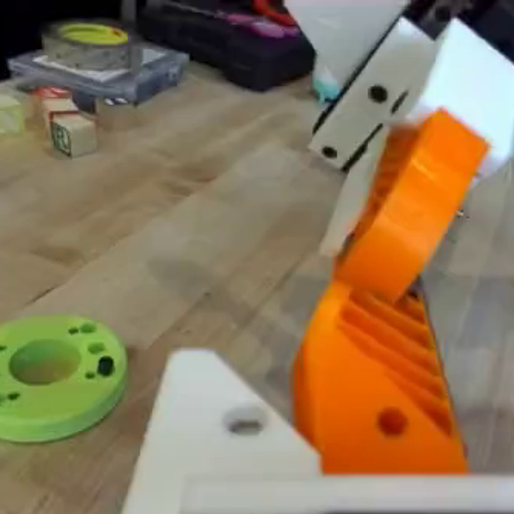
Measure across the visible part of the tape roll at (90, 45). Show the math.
Physical span ≈ 10.2 cm
Opposite edges: (43, 45), (134, 45)
Span in pixels = 134 − 43 = 91 px
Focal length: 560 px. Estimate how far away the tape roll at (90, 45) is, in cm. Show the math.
Depth = focal length × physical span ÷ span in pixels = 560 × 10.2 ÷ 91 = 62.8 cm
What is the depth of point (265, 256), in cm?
48.4
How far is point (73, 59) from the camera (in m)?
0.649
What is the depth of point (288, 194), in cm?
58.0
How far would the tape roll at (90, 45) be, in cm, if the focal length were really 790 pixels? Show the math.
Depth = focal length × physical span ÷ span in pixels = 790 × 10.2 ÷ 91 = 88.5 cm
